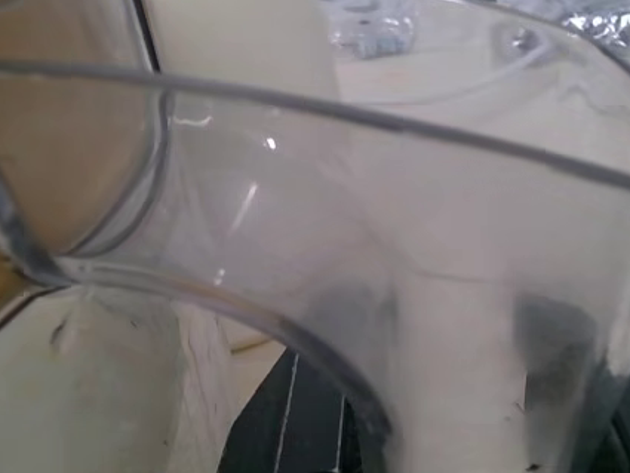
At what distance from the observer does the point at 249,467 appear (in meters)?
0.060

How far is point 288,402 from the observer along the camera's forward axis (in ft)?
0.225

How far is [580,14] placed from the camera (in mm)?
440

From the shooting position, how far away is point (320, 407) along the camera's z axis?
0.068 meters

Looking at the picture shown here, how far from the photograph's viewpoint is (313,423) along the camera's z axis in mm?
66
